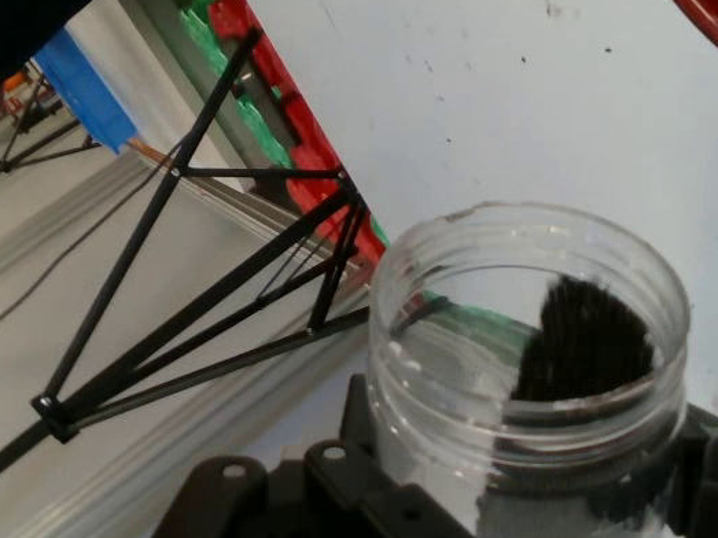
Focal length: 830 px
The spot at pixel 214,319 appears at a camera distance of 57.5 in.
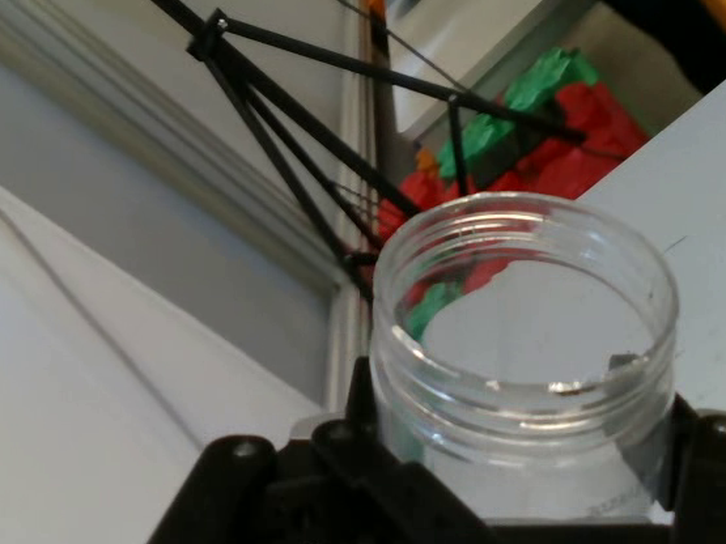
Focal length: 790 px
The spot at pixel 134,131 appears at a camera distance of 41.9 in.
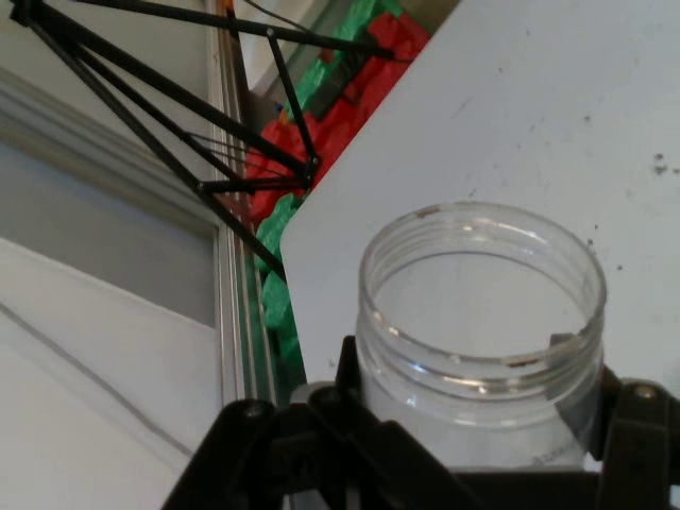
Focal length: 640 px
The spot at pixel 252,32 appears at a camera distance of 34.0 in.
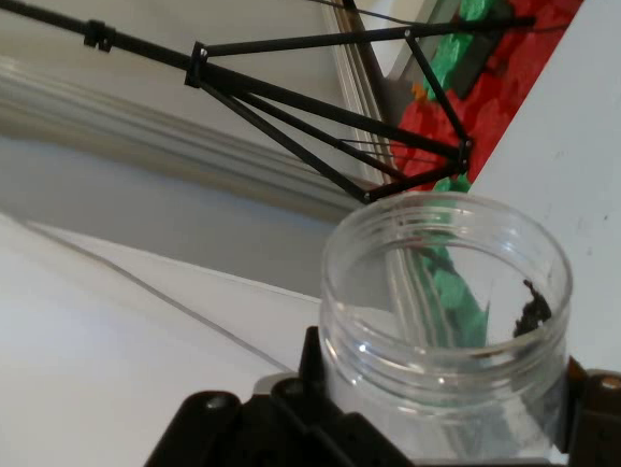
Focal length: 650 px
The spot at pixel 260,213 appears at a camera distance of 43.9 in.
